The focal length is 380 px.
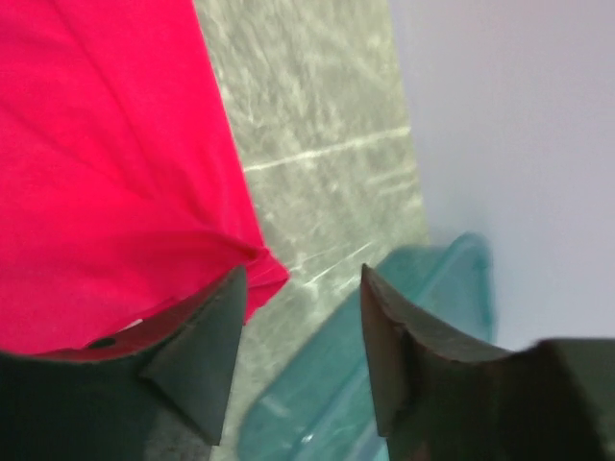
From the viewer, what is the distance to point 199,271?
255 mm

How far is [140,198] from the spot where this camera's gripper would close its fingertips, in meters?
0.128

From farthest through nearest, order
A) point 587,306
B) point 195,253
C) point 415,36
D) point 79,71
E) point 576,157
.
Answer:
point 587,306
point 415,36
point 576,157
point 195,253
point 79,71

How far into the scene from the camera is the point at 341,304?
397mm

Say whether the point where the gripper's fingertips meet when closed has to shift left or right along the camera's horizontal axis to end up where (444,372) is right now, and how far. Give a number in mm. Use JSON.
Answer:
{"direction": "right", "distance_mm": 23}

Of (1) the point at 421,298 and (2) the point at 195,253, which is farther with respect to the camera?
(1) the point at 421,298

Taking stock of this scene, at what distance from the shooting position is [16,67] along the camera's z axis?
0.178 metres

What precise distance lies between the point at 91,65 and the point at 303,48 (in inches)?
6.41

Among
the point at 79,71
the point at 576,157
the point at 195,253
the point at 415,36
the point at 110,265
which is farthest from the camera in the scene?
the point at 415,36

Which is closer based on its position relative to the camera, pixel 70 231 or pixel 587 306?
pixel 70 231

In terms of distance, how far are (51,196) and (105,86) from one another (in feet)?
0.215

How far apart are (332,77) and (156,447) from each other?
1.038 feet

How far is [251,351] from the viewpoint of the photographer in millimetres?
323

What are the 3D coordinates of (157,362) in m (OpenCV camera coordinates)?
(-0.028, 0.024, 0.067)

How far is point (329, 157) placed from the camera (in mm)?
347

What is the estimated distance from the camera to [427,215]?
0.483 metres

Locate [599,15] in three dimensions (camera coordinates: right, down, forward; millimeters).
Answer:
(206, -154, 271)

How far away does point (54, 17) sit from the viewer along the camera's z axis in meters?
0.184

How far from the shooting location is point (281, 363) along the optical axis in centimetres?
35.2

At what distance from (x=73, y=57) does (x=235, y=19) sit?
112 mm

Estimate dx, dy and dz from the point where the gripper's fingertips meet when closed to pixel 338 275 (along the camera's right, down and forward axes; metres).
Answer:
(0.029, 0.029, 0.236)

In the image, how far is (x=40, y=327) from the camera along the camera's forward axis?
20.3 centimetres

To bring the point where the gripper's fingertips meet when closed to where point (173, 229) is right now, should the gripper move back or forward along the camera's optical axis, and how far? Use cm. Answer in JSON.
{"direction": "forward", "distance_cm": 8.9}

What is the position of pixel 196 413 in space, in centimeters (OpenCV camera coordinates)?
(-2.8, 4.4, 8.9)

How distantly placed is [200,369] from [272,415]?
0.271 m

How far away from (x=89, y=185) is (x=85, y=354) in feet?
0.558

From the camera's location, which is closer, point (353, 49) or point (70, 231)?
point (70, 231)
